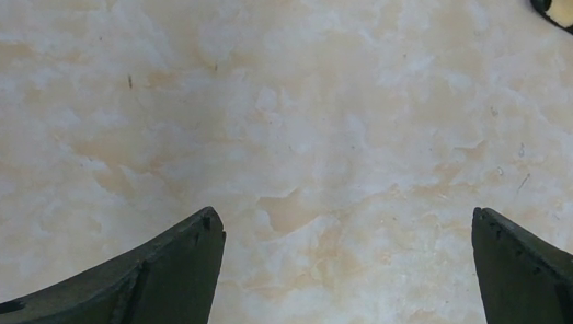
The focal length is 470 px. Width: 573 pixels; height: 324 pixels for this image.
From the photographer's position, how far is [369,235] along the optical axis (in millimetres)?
335

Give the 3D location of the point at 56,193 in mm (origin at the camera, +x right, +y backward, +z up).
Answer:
(-143, -317, -20)

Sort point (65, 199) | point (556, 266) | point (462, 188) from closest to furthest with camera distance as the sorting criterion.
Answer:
point (556, 266)
point (65, 199)
point (462, 188)

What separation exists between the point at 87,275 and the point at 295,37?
270 mm

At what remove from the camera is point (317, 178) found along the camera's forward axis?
334 mm

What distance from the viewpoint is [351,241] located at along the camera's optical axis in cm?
33.3

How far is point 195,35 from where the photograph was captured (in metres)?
0.333

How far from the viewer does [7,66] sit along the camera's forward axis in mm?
320

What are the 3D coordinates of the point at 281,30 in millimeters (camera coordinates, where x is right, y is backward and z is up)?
(-3, -339, 94)

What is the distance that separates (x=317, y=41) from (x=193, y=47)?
0.086 m

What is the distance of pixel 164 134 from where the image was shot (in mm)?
326

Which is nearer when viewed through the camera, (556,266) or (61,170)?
(556,266)

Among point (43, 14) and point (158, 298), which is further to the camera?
point (43, 14)

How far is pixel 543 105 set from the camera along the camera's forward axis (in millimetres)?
356

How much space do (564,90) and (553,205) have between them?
0.310 feet

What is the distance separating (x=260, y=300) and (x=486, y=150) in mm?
201

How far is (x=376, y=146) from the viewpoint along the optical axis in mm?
340

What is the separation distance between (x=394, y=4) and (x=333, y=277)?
0.676 ft

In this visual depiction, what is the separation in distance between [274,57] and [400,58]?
9.4cm

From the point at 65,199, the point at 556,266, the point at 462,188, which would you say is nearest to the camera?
the point at 556,266

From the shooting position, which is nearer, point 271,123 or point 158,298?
point 158,298

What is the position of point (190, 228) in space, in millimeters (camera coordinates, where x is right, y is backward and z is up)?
(-25, -128, -17)

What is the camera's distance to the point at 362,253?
33.3 centimetres
